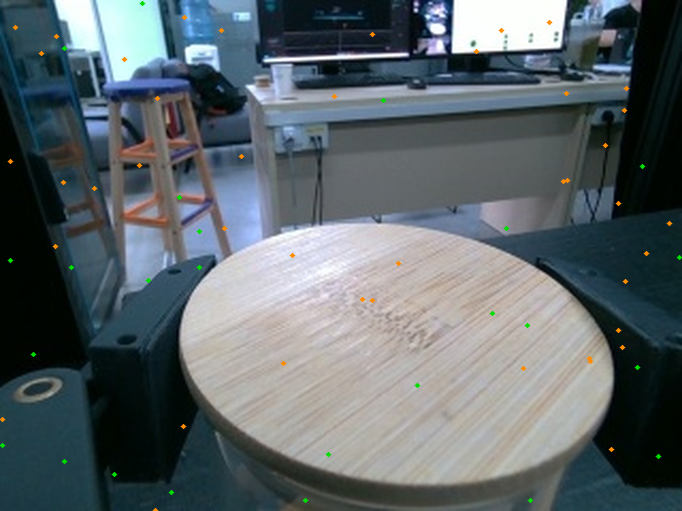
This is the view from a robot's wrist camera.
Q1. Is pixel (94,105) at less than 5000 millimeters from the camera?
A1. yes

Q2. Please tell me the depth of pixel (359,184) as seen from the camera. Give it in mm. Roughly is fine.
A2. 1568 millimeters

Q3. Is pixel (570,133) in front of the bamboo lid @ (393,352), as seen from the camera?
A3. no

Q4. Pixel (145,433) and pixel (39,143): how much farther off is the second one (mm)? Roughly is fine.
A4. 1043 millimeters

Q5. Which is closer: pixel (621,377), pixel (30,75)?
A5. pixel (621,377)

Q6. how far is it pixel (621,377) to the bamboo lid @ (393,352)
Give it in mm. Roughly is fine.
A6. 38 millimeters

